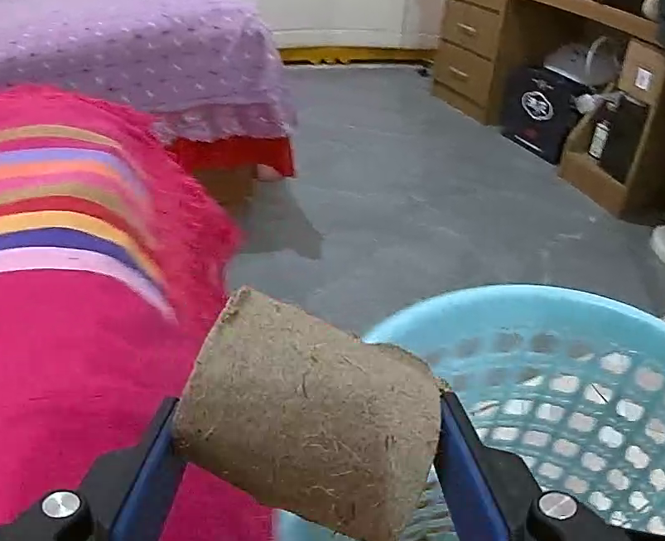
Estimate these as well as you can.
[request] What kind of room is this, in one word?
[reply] Bedroom
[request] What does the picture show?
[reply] A gripper holds a brown cardboard tube near a light blue basket with holes, in a room with a pink striped cover, a purple bedspread and wooden furniture.
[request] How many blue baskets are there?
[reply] There is one blue basket.
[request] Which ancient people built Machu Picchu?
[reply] The Inca
[request] How much more distant from the viewpoint is the spot at x=399, y=261 than the spot at x=163, y=486? Measure in millimeters. Number only.
[reply] 1037
